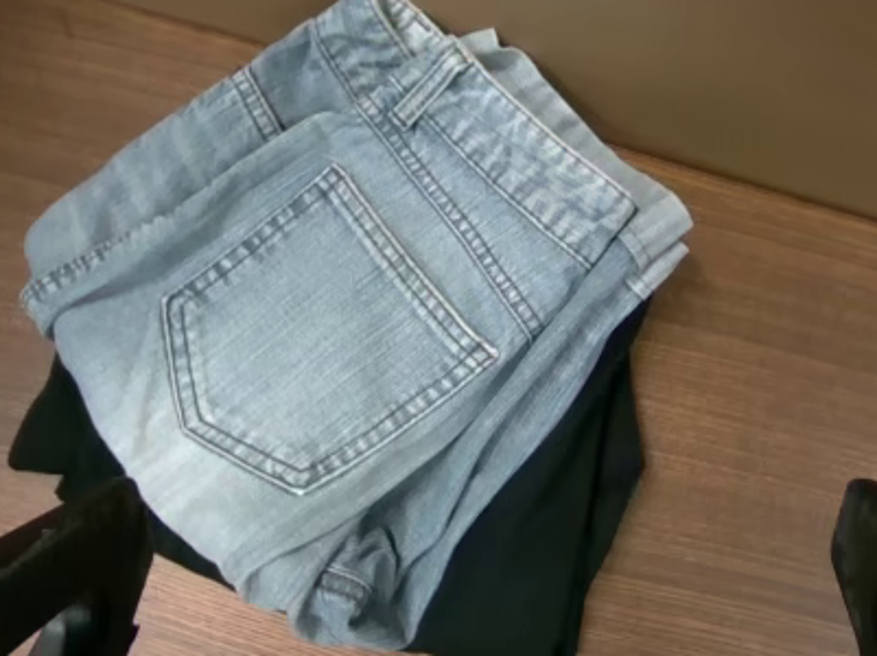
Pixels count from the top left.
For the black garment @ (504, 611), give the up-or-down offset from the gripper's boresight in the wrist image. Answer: down 8.5 inches
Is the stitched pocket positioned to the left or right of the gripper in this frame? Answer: left
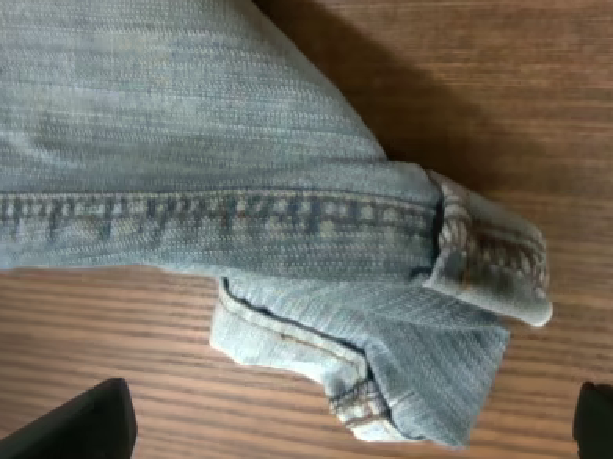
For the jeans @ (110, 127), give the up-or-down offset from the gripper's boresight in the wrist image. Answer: up 1.6 inches
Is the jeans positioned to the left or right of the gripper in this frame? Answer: left
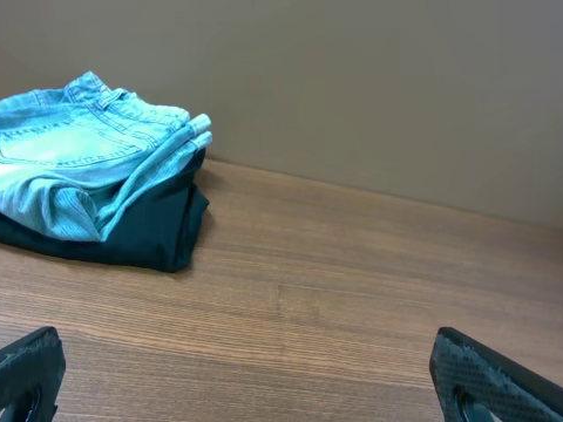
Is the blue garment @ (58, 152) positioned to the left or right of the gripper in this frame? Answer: left
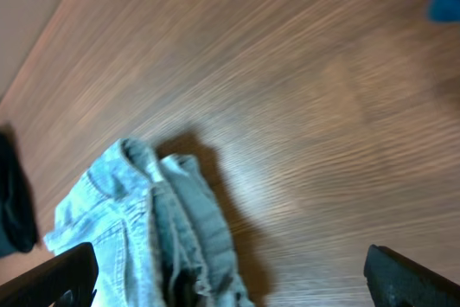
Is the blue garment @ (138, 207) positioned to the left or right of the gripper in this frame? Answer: left
